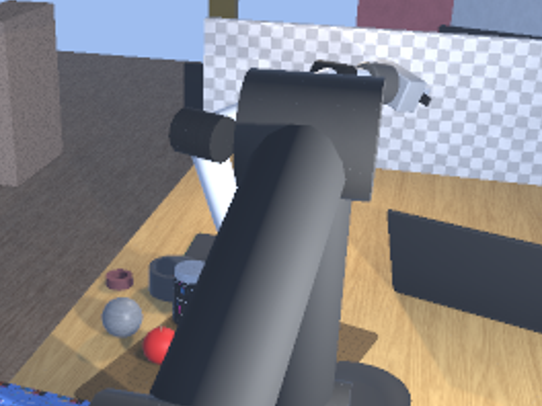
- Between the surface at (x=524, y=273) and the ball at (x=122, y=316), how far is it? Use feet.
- About 2.1 feet.
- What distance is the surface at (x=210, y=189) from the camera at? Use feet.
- About 3.5 feet.
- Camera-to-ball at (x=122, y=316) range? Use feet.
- About 4.4 feet.
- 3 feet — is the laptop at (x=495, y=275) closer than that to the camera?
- No.
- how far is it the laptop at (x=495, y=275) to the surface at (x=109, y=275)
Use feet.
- About 2.2 feet.
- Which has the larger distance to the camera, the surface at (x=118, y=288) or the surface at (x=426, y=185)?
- The surface at (x=426, y=185).
